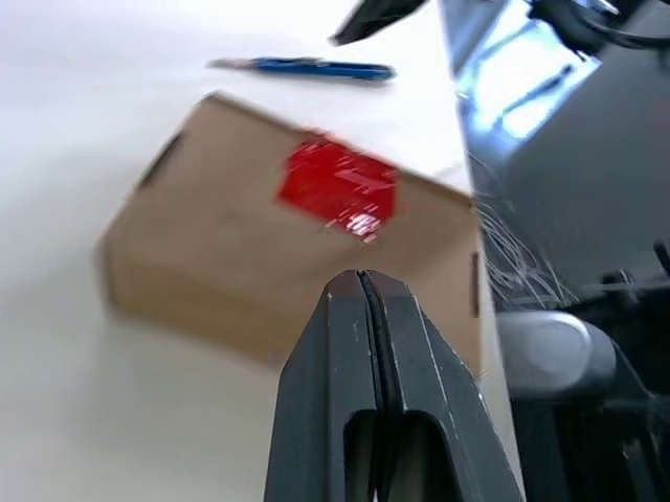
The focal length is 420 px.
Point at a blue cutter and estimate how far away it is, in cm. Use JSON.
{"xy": [315, 69], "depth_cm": 29.3}
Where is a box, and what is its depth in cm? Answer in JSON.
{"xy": [262, 240], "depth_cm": 15.5}
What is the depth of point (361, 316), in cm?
7.0
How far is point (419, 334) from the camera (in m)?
0.068
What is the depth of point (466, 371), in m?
0.064
